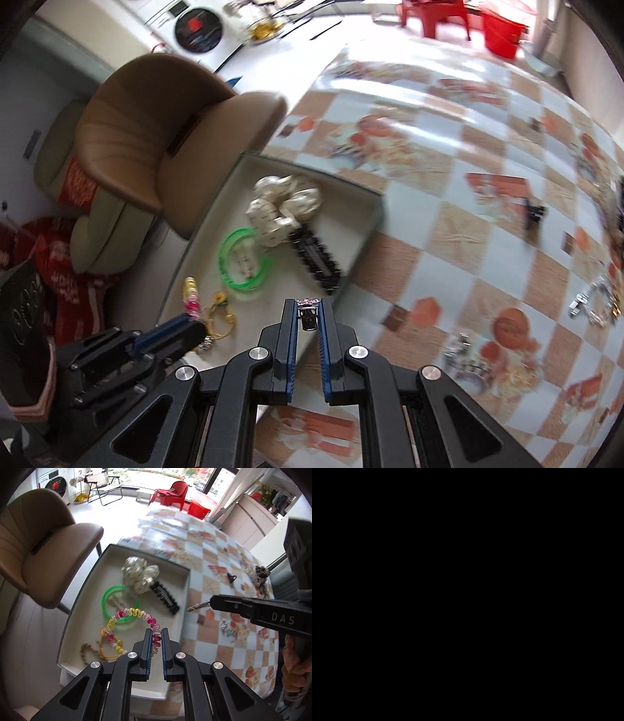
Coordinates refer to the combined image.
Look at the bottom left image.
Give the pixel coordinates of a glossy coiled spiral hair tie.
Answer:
[136, 617]

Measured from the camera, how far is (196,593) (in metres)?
0.30

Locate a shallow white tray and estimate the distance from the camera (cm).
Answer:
(109, 553), 25.9 cm

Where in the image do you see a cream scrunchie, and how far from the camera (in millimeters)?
[139,576], 219 millimeters

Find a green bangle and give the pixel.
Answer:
[118,604]

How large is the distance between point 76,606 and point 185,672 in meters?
0.22

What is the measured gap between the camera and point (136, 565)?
0.24 m

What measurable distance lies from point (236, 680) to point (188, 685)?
0.03 m

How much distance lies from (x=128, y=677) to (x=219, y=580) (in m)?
0.37

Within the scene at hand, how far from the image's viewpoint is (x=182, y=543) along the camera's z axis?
36.3cm

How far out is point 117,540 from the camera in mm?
1024

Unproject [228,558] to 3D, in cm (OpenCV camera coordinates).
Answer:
(28.8, -17.5, 40.6)

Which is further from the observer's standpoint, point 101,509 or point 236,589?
point 101,509

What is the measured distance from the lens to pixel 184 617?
26.8cm

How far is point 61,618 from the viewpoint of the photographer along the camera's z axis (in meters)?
0.67

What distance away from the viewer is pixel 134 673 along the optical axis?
66mm

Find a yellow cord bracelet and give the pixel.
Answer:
[101, 646]

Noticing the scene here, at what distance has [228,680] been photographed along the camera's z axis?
5.3cm

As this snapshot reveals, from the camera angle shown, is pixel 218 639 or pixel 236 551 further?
pixel 236 551

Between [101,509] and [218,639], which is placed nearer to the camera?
[218,639]

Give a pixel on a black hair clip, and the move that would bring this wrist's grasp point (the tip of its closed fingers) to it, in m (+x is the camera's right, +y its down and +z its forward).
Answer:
(165, 597), offset (0.018, -0.042, 0.123)

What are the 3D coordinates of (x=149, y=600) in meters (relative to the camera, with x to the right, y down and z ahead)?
(-0.017, 0.000, 0.257)

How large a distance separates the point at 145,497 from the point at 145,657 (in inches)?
86.80
